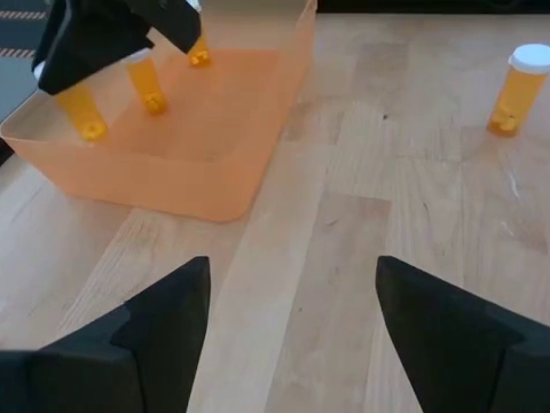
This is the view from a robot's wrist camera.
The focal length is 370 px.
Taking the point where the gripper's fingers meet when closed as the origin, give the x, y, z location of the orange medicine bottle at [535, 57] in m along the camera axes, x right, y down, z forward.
(0.169, -0.119, 0.131)
